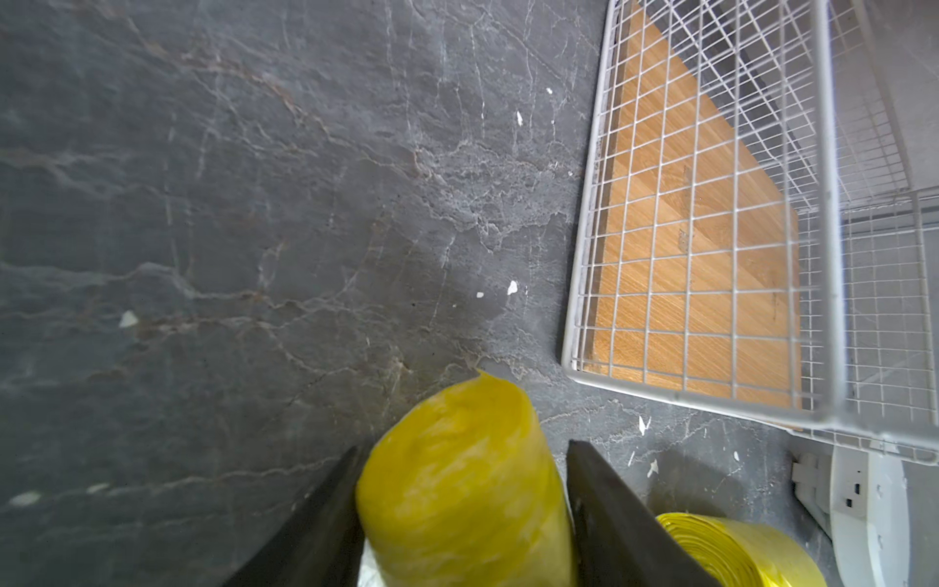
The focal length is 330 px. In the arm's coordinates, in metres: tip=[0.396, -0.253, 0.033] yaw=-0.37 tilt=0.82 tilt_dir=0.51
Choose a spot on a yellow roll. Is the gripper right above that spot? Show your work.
Yellow roll: pixel (458, 487)
Where the gripper would land: (468, 467)
Gap right in the picture ≈ -0.016 m
Gap up in the picture ≈ 0.005 m, ignoring height (the point only appears below the landing spot because of the viewpoint)
Picture right, in the arm's axes = (cos(yaw), sin(yaw)) = (cos(-0.37), sin(-0.37)) = (0.932, -0.362)
Picture up, in the arm's axes = (-sin(yaw), cos(yaw)) = (0.362, 0.932)
Move = gap right × picture right + gap up × picture up = -0.016 × (0.932, -0.362) + 0.005 × (0.362, 0.932) = (-0.013, 0.010) m
Target = tip + move = (0.396, -0.253) + (-0.013, 0.010) = (0.383, -0.243) m
Length of the move = √((-0.013)² + 0.010²) = 0.016 m
Lined up (within 0.02 m)? 0.016 < 0.02, so yes
